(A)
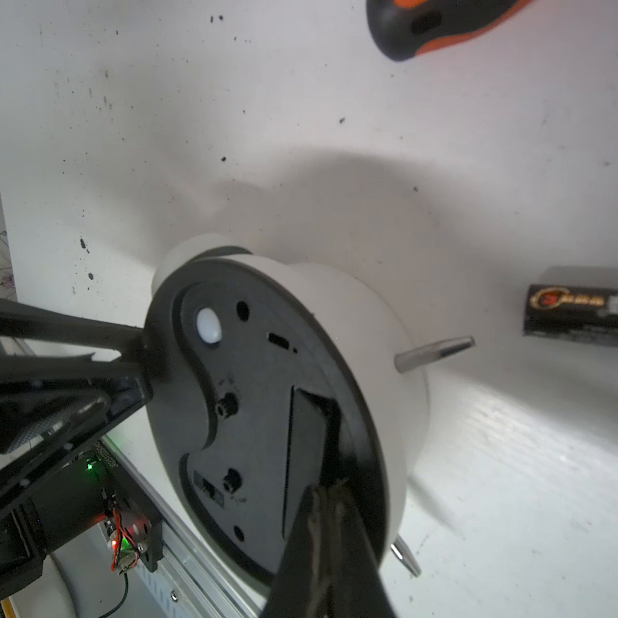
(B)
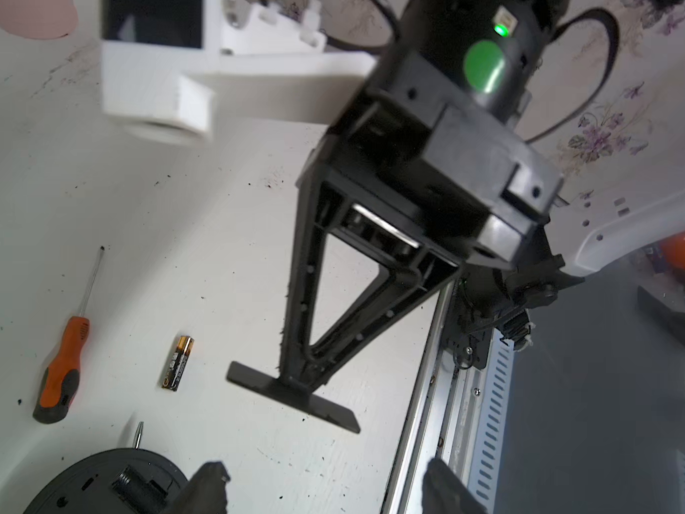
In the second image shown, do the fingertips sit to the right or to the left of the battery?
Right

